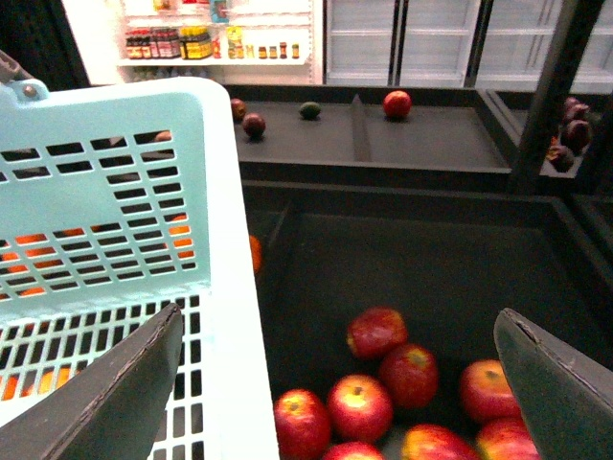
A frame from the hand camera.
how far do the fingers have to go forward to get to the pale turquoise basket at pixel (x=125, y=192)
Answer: About 213 mm, forward only.
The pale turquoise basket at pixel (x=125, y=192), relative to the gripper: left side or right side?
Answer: The answer is left.
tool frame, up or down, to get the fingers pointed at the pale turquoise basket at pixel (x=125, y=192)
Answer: You'd move down.
